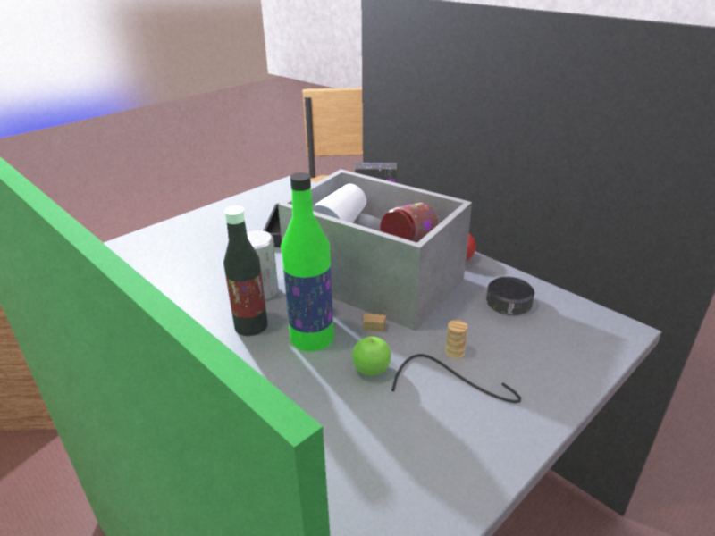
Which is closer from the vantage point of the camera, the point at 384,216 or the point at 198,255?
the point at 384,216

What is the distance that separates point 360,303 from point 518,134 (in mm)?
633

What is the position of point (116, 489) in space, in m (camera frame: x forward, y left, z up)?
(0.934, 0.409, -0.376)

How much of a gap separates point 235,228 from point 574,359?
1.935ft

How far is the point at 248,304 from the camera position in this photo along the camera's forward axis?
0.930 metres

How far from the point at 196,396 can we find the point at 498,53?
3.852ft

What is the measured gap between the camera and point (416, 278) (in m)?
0.914

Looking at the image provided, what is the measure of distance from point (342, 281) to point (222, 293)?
0.246 m

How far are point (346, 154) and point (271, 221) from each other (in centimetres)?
125.0

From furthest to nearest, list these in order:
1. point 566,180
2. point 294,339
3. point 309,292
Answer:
point 566,180
point 294,339
point 309,292

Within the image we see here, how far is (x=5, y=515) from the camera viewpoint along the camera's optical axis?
5.231 ft

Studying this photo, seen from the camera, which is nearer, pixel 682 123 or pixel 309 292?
pixel 309 292

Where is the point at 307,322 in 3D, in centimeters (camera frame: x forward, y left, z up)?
(89.7, 8.2, -9.0)

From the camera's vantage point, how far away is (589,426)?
1.526 metres

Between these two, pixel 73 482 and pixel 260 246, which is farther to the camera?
pixel 73 482

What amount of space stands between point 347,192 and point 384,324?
27.4 cm

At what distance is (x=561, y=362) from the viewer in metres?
0.898

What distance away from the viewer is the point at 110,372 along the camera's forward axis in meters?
0.576

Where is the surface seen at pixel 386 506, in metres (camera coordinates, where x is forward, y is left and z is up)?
(0.682, -0.036, -0.295)

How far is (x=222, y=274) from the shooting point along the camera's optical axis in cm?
113.6

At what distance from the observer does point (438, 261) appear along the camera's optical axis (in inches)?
38.01

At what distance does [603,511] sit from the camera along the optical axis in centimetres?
158.0

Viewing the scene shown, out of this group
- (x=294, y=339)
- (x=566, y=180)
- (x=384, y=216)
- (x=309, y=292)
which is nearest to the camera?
(x=309, y=292)
